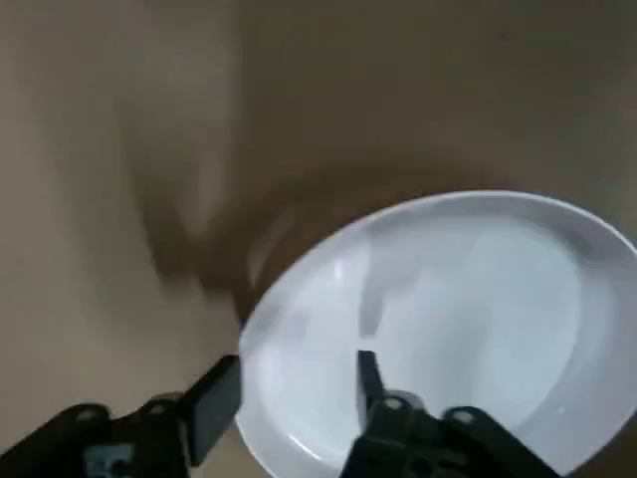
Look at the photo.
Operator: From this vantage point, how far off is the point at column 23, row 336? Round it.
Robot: about 17 cm
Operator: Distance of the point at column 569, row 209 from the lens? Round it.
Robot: about 14 cm
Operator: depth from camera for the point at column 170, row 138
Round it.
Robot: about 13 cm
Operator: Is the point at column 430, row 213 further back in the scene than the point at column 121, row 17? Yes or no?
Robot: yes
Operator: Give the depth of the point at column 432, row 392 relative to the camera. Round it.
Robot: about 20 cm
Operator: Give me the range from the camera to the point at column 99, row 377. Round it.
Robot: about 18 cm
